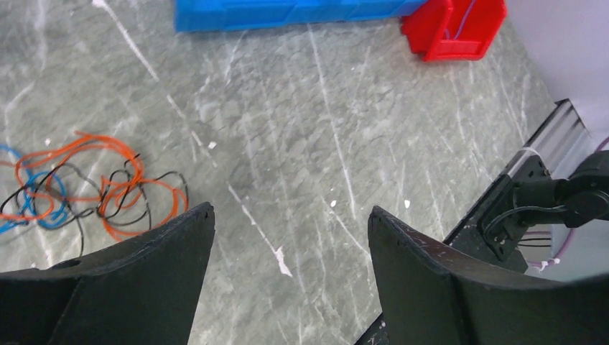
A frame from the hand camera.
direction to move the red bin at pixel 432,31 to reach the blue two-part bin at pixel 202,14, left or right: left
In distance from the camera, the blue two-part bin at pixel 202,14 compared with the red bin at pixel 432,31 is closer.
